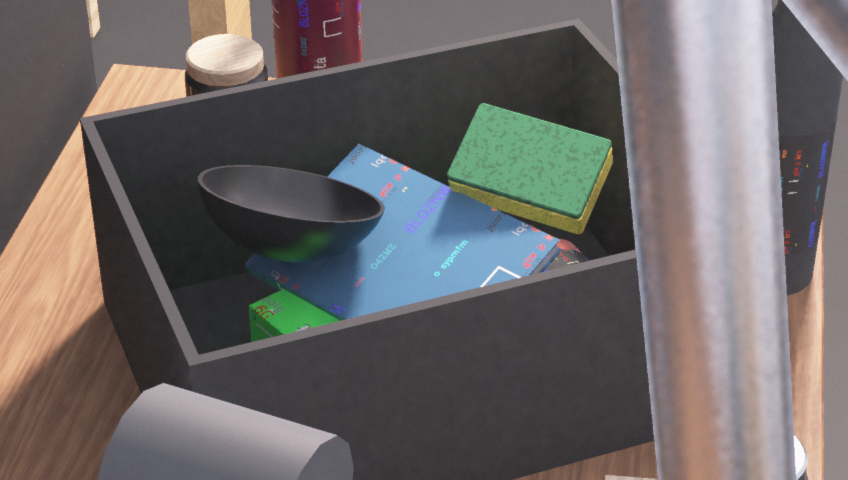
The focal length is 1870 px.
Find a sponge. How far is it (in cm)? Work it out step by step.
Pixel: (531, 168)
Opposite edges: (460, 145), (600, 189)
Size in the image = sqrt((600 - 460)^2 + (189 - 145)^2) = 147 px
True size ≈ 10.7 cm
Depth = focal length * true size / size in the image = 1870 * 10.7 / 147 = 136.1 cm
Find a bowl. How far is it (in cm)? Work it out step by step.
Pixel: (290, 201)
Opposite edges: (203, 203), (374, 227)
Size in the image = sqrt((374 - 203)^2 + (227 - 203)^2) = 173 px
True size ≈ 11.9 cm
Depth = focal length * true size / size in the image = 1870 * 11.9 / 173 = 128.6 cm
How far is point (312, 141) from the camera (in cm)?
144.2
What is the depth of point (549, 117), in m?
1.515
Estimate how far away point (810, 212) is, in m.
1.427
